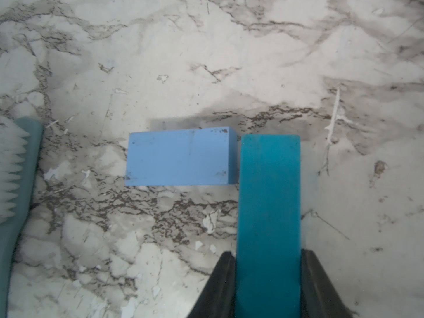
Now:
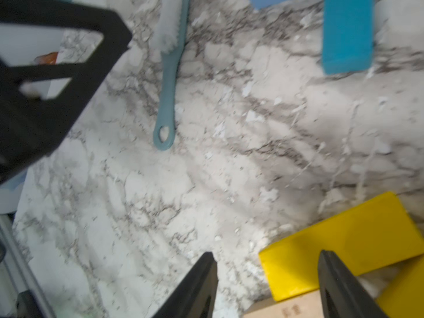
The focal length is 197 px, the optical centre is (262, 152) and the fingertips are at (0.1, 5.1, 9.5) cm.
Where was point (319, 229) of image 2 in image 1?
out of view
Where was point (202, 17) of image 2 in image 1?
[62, 169]
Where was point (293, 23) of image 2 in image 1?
[194, 222]
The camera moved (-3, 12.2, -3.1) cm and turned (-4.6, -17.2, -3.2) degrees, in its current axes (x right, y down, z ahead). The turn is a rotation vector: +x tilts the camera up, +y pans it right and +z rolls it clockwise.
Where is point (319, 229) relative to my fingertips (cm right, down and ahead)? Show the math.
Match in image 1: out of view, so can't triangulate
Depth ≈ 11.8 cm
Right of the camera ≈ 3.4 cm
Down from the camera ≈ 4.3 cm
Offset = (right, down, depth) - fingertips = (3.4, 4.3, 11.8) - (0.1, 5.1, 9.5) = (3.3, -0.8, 2.3) cm
Would closing now pinch that exact spot? no
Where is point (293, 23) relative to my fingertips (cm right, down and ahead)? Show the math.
Match in image 1: (194, 222)
Lens distortion: small
With the camera's turn undone = (194, 222) rotated by (4.6, 17.2, 3.2) degrees = (253, 199)
Shift in y = 199 - 23 = 176 px
Pixels from centre = 199 - 152 = 47 px
Depth = (focal length * move down - pixels from centre * move ahead) / shift = (197 * 12.2 - 47 * (-3.1)) / 176 = (2403.4 - (-145.7)) / 176 = 2549.1 / 176 = 14.5 cm
Right of the camera ≈ 2.3 cm
Down from the camera ≈ -8.9 cm
Offset = (right, down, depth) - fingertips = (2.3, -8.9, 14.5) - (0.1, 5.1, 9.5) = (2.2, -14.0, 5.0) cm
Would closing now pinch that exact spot? no
